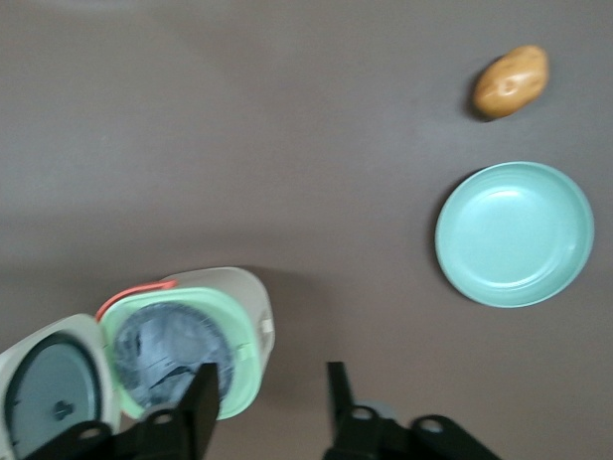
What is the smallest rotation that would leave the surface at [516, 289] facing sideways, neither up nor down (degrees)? 74
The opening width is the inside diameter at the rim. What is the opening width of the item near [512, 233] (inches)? 7
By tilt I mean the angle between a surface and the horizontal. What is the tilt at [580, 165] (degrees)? 0
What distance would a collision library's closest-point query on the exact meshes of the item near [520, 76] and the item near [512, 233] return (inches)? 2
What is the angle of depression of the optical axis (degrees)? 82
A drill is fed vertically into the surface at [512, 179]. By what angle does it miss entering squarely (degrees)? 14
